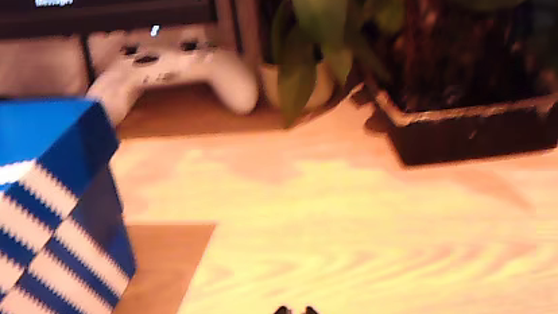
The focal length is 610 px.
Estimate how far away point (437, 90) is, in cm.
49.9
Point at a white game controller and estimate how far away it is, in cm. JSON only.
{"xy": [140, 70], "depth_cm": 56.7}
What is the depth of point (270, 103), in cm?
56.4
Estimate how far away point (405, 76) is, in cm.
48.7
